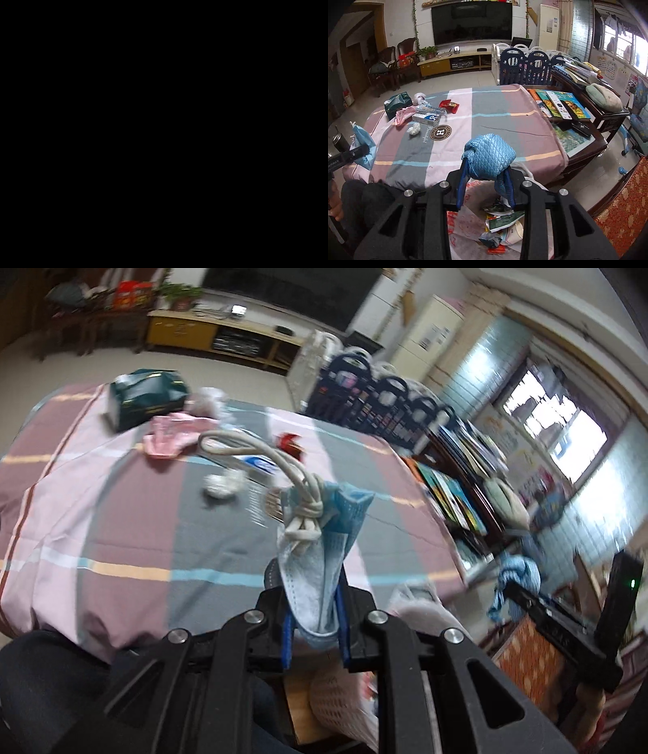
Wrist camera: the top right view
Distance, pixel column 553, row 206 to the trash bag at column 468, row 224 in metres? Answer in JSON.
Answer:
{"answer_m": 0.317}
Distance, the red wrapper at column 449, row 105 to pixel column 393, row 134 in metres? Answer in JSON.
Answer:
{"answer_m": 0.285}
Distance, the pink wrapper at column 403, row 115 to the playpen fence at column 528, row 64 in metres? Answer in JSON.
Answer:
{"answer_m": 1.615}
